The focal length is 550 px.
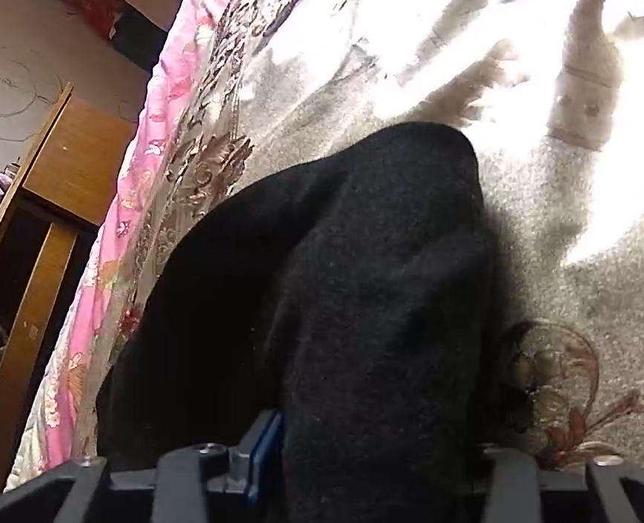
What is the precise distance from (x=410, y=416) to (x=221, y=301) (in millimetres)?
95

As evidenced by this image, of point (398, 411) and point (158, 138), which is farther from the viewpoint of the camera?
point (158, 138)

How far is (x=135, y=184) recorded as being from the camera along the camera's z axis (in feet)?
2.176

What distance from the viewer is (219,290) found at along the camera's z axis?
0.176 meters

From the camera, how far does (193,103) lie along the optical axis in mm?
575

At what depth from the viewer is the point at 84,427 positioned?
397 mm

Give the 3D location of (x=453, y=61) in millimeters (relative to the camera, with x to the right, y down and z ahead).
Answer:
(55, -85, 220)

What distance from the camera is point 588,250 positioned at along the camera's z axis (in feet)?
0.462

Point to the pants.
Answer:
(366, 300)

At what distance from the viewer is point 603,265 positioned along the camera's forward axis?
135mm

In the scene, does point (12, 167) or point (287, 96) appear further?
point (12, 167)

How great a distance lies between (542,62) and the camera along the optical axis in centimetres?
18.6

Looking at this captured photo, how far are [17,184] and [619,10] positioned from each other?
45.48 inches

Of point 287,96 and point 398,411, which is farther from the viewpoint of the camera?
point 287,96

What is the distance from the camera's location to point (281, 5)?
50.0 cm

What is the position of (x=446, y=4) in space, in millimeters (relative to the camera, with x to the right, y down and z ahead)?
(62, -132, 255)

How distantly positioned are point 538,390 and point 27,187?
3.847 feet
